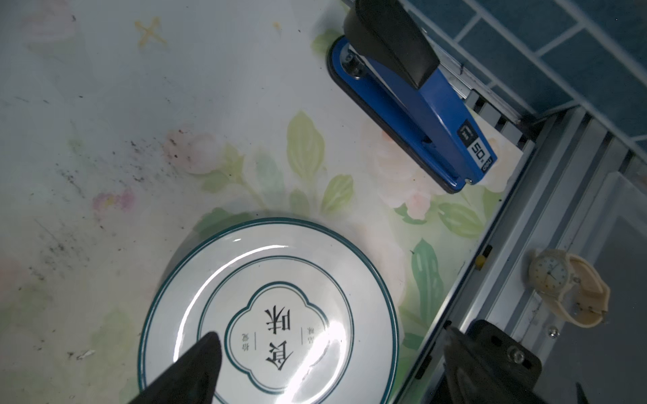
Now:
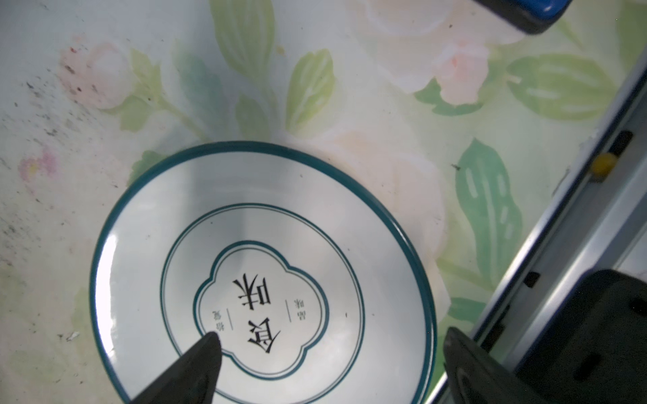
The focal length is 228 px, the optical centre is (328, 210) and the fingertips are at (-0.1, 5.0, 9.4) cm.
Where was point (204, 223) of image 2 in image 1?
[253, 265]
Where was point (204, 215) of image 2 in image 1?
[255, 260]
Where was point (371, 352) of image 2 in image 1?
[354, 369]
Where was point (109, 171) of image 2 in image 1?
[180, 215]
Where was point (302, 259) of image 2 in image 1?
[318, 298]
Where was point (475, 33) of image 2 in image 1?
[425, 186]
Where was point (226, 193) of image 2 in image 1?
[276, 248]
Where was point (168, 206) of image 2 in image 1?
[232, 251]
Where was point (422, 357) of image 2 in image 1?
[388, 372]
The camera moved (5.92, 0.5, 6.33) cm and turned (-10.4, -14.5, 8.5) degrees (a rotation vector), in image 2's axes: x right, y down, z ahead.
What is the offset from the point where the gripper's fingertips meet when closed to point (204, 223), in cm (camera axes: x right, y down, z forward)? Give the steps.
Match in image 1: (253, 265)
Lens distortion: small
Corrected for the turn = (253, 265) rotated by (10.4, 14.5, -8.5) degrees = (320, 227)
Disparity in x = 320 - 204 = 116 px
Pixels from centre = 320 - 328 = -8 px
Depth = (focal length × move right - pixels from centre × move ahead) / disparity = (228 × 5.92 - (-8) × 6.33) / 116 = (1349.76 - (-50.64)) / 116 = 1400.4 / 116 = 12.1 cm
Right of the camera = (x - centre x) × depth / focal length = (204 - 328) × 12.1 / 228 = -6.6 cm
Down from the camera = (y - centre y) × depth / focal length = (223 - 210) × 12.1 / 228 = 0.7 cm
From the fingertips = (right, down, depth) - fingertips = (-6.6, 0.7, 12.1) - (-0.1, 5.0, 9.4) = (-6.5, -4.3, 2.7) cm
If I closed now, would that point be between the fingertips? no
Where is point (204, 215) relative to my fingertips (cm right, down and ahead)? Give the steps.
Match in image 1: (255, 260)
Lens distortion: small
Corrected for the turn = (255, 260) rotated by (10.4, 14.5, -8.5) degrees = (321, 222)
Disparity in x = 321 - 204 = 117 px
Pixels from centre = 321 - 328 = -7 px
Depth = (focal length × move right - pixels from centre × move ahead) / disparity = (228 × 5.92 - (-7) × 6.33) / 117 = (1349.76 - (-44.31)) / 117 = 1394.07 / 117 = 11.9 cm
Right of the camera = (x - centre x) × depth / focal length = (204 - 328) × 11.9 / 228 = -6.5 cm
Down from the camera = (y - centre y) × depth / focal length = (215 - 210) × 11.9 / 228 = 0.3 cm
From the fingertips = (right, down, depth) - fingertips = (-6.5, 0.3, 11.9) - (-0.1, 5.0, 9.4) = (-6.4, -4.7, 2.5) cm
If I closed now, would that point be between the fingertips? no
